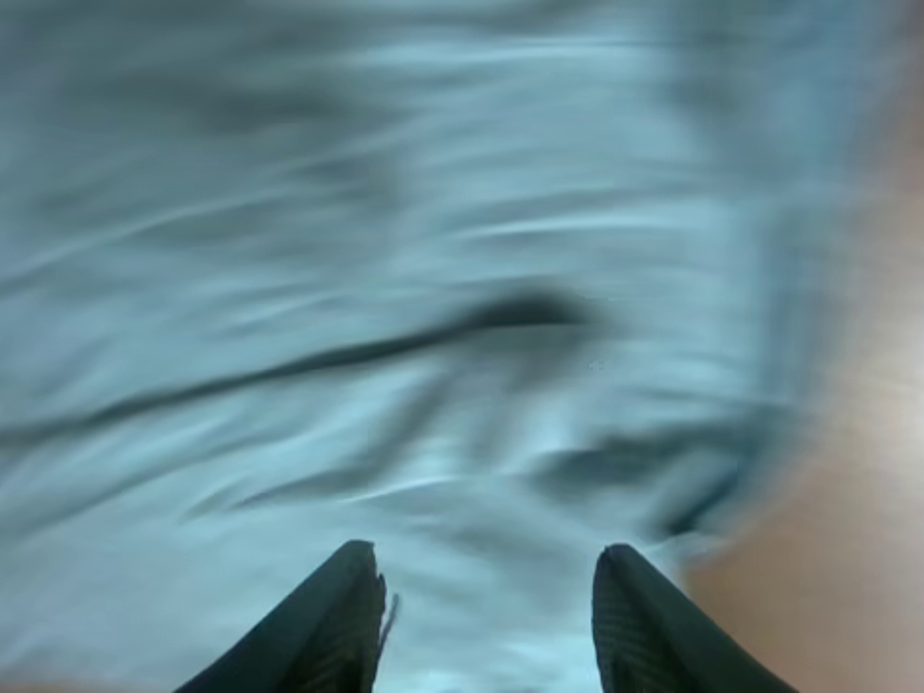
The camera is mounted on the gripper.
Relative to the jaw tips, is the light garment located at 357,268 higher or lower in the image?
Higher

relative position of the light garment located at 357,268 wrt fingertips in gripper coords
Left by 1.5 inches / up by 0.7 inches / forward by 3.9 inches

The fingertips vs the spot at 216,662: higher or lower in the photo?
Higher

